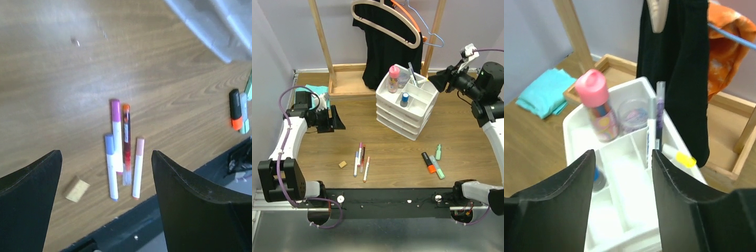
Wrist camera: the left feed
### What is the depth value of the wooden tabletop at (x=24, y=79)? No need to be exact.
21 cm

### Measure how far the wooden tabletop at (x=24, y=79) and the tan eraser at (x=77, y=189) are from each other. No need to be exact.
16 cm

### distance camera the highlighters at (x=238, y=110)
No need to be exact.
49 cm

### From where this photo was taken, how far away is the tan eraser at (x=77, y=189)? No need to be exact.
29 cm

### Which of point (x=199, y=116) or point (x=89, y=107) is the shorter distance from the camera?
point (x=89, y=107)

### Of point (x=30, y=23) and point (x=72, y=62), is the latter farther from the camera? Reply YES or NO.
YES

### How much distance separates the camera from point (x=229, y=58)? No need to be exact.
40 cm

